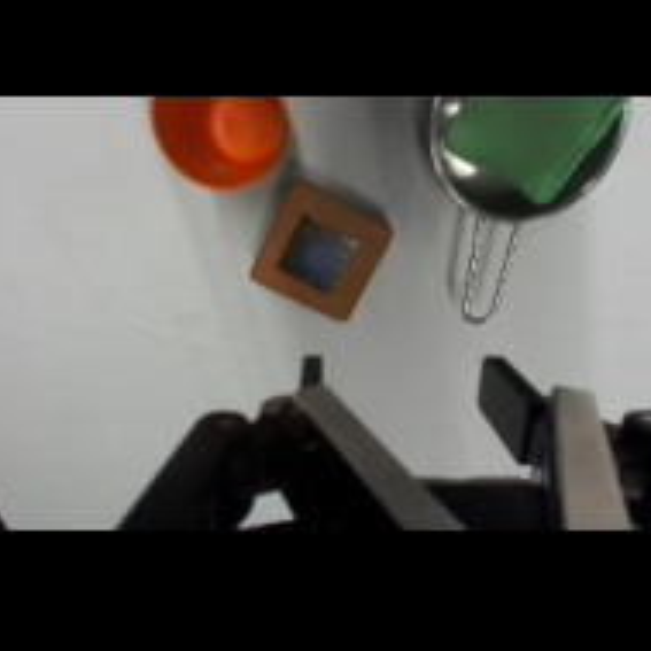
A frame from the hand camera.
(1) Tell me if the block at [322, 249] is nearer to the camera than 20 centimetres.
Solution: no
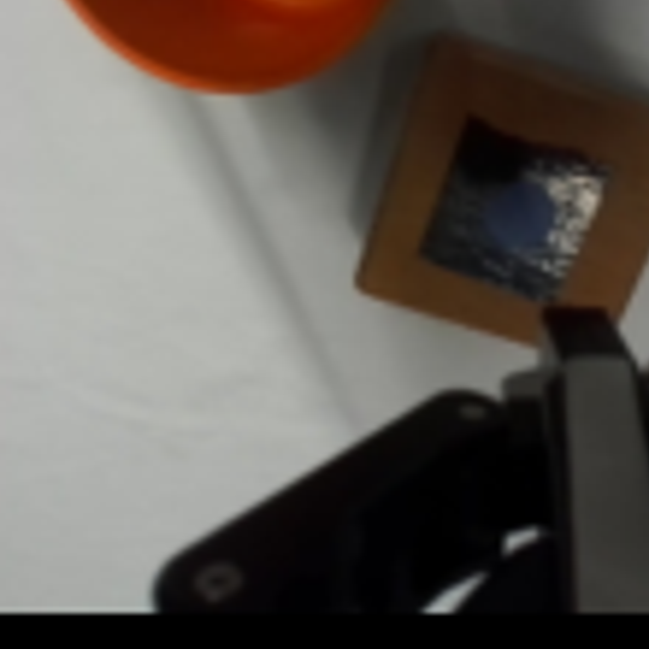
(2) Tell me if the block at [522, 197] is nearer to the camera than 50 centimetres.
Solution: yes
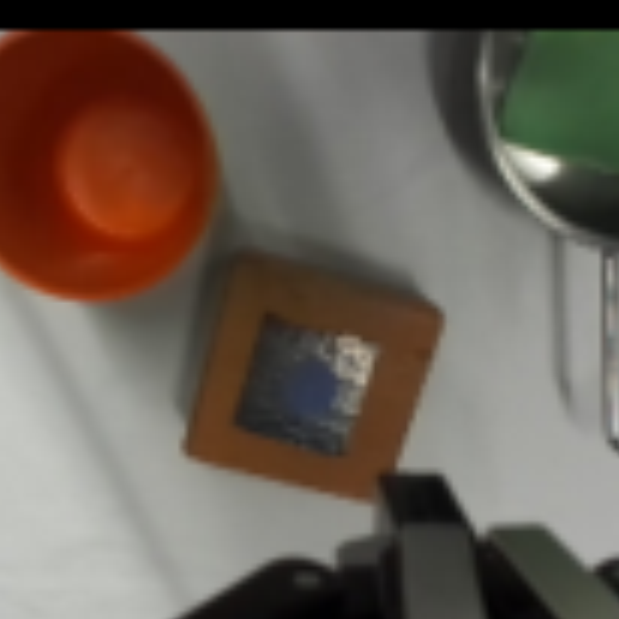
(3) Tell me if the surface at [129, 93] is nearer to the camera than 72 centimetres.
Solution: yes
